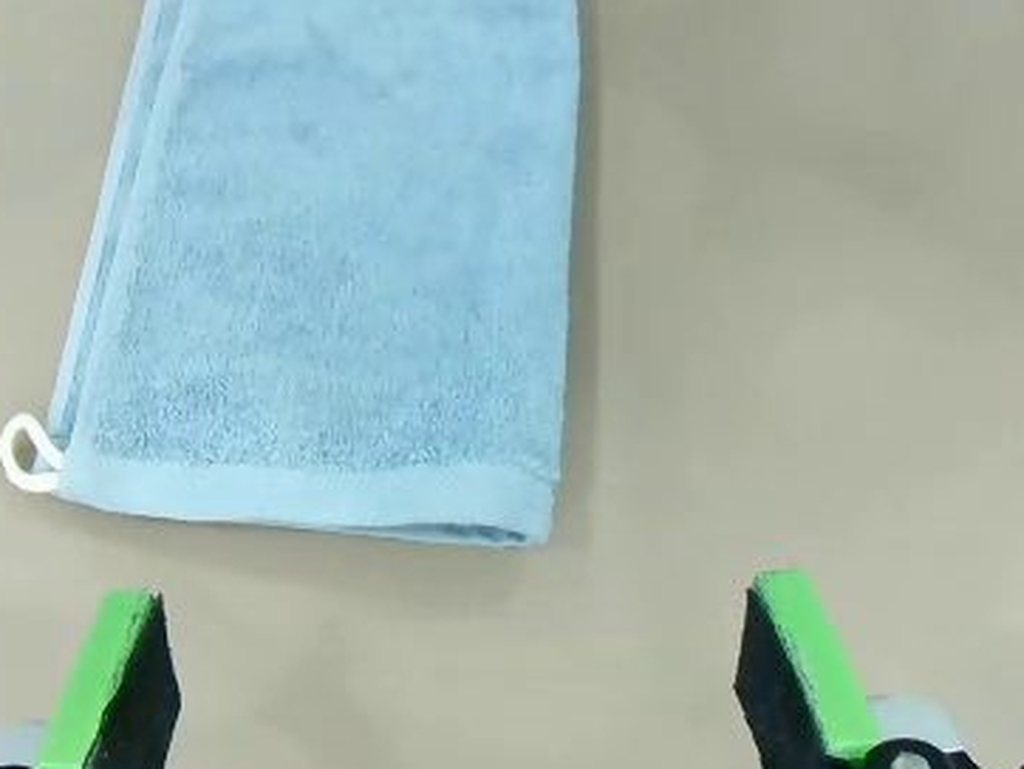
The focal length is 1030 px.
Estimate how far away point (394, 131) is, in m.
0.376
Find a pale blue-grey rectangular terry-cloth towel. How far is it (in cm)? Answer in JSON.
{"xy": [318, 335], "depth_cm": 34.6}
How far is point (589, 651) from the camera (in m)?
0.305
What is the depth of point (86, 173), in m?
0.373
